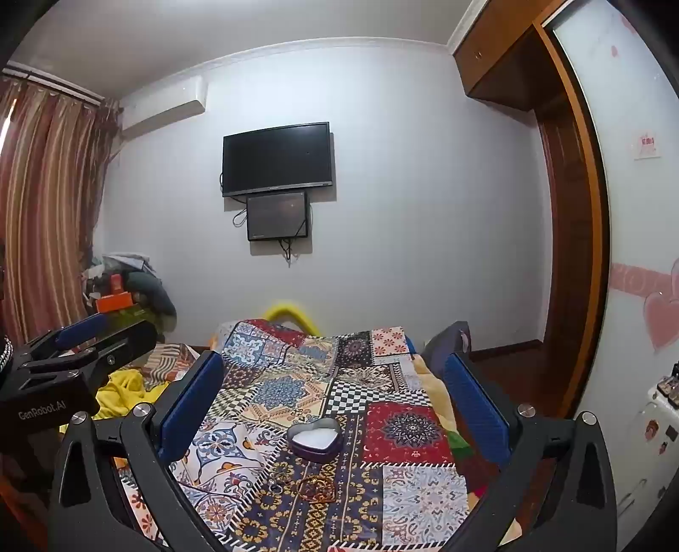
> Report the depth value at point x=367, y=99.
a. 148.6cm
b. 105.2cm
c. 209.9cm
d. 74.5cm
a. 148.6cm
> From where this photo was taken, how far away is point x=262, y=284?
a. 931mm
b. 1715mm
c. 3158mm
b. 1715mm
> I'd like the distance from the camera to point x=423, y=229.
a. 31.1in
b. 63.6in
b. 63.6in
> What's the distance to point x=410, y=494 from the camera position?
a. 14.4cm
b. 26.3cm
b. 26.3cm
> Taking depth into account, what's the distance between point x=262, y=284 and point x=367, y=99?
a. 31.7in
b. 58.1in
b. 58.1in
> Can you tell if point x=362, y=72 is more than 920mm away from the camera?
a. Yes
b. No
a. Yes
